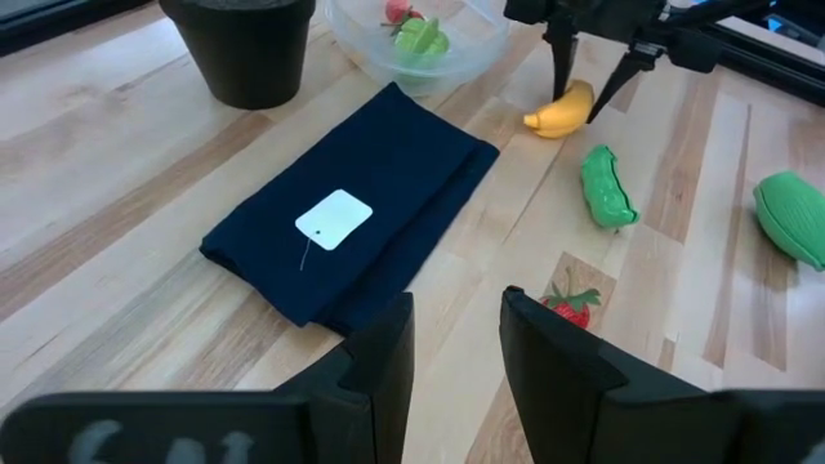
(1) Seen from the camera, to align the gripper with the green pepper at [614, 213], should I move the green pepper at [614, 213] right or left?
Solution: Left.
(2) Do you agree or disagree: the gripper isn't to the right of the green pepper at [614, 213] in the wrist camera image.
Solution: Agree.
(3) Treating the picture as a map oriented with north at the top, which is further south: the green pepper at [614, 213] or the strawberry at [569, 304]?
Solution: The strawberry.
